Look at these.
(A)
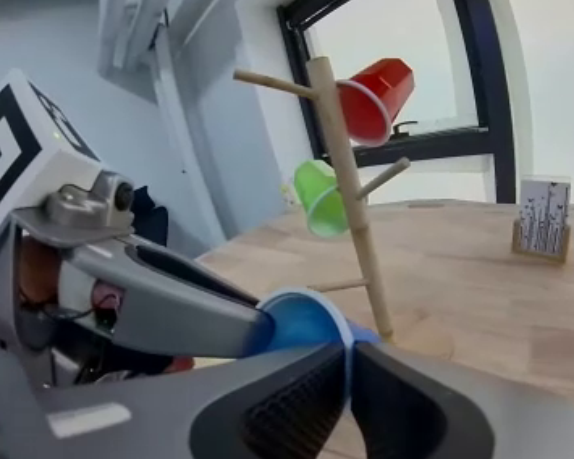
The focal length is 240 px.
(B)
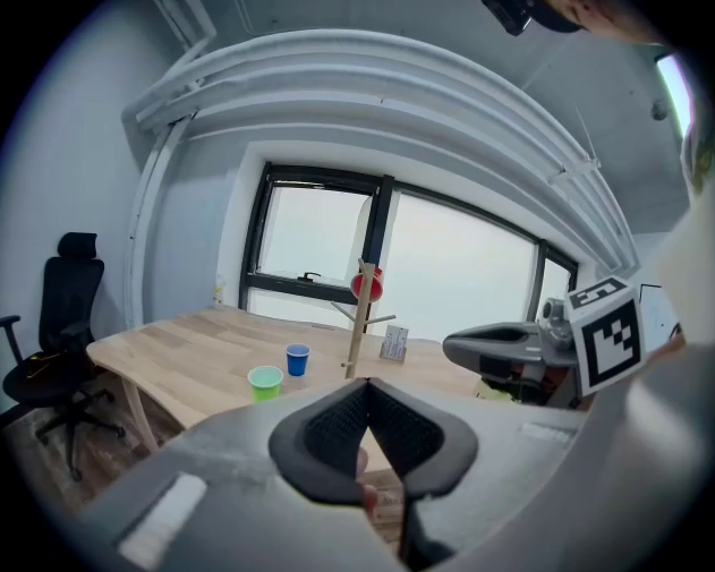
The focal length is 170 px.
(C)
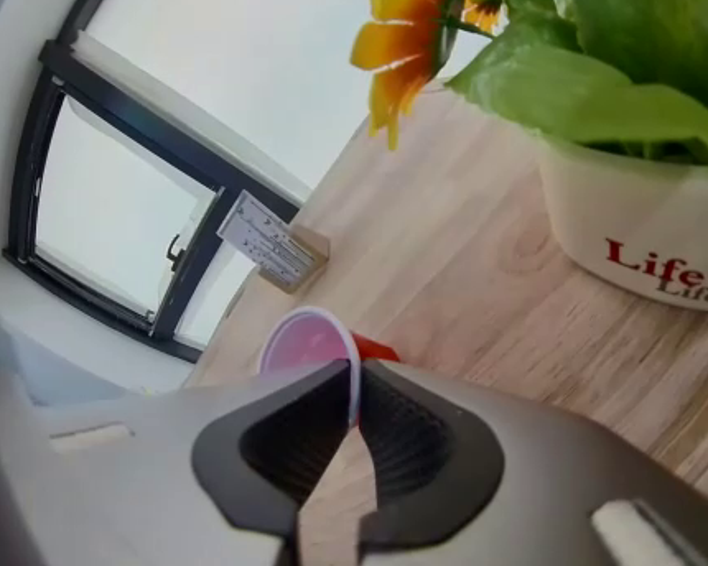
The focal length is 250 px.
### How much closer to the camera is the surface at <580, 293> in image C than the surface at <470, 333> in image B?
0.07 meters

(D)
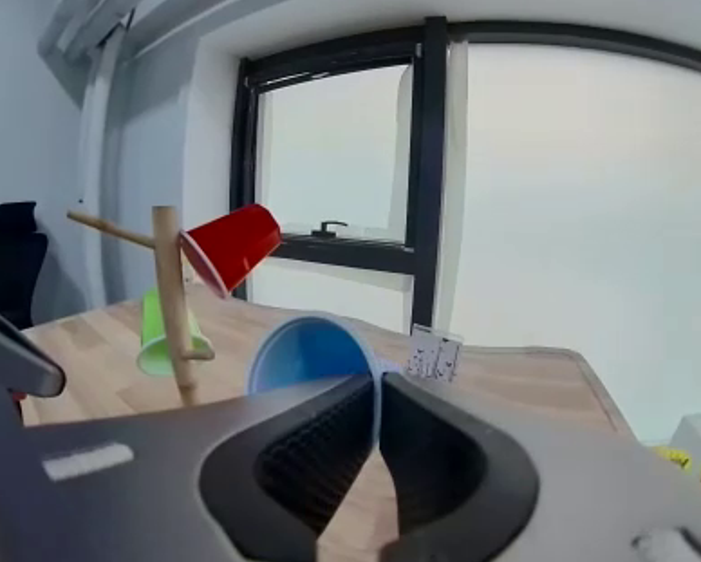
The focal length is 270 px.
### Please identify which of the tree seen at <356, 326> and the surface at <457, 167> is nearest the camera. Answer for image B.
the tree seen at <356, 326>

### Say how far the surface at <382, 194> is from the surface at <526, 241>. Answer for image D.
0.57 meters

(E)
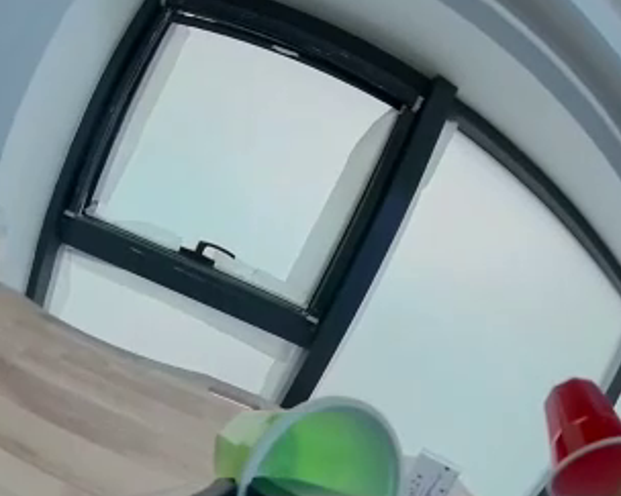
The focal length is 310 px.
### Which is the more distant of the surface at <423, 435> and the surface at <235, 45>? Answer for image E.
the surface at <423, 435>

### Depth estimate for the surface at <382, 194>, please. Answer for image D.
1.02 meters

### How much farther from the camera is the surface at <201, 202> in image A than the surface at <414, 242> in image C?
1.39 meters

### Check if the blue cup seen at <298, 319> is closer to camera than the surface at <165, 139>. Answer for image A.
yes

